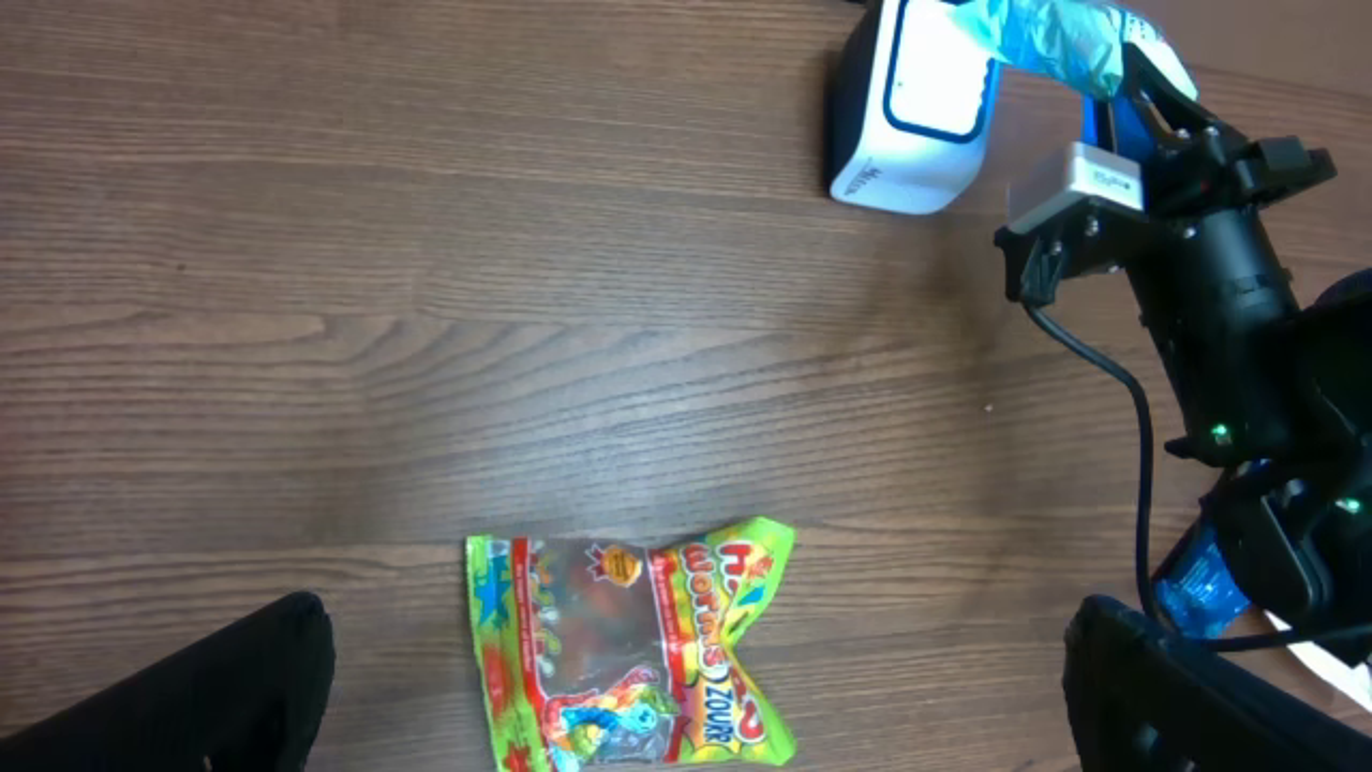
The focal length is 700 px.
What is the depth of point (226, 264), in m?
0.368
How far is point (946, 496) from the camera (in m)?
0.469
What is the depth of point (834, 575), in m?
0.437
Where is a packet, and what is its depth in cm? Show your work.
Position in the image: (612, 620)
Endpoints: (476, 650), (735, 642)
Span in pixels = sqrt((735 - 476)^2 + (650 - 642)^2) = 259 px
True span ≈ 13.7 cm
Distance from the camera = focal length * true span / span in pixels = 700 * 13.7 / 259 = 37.0 cm
